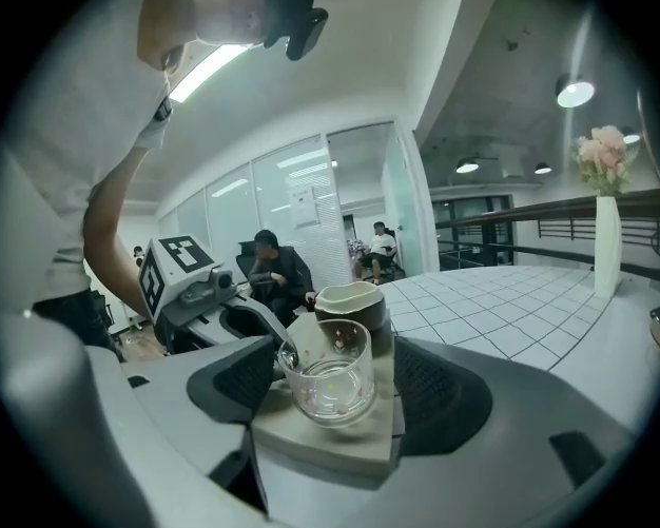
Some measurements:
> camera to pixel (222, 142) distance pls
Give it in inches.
77.2in.
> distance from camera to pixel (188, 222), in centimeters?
238.6cm.
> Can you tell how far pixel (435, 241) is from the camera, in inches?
60.9in.
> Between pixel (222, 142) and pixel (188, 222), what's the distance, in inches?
64.1in.
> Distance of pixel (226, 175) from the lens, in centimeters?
205.0cm.
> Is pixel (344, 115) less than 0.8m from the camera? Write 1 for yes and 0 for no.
0
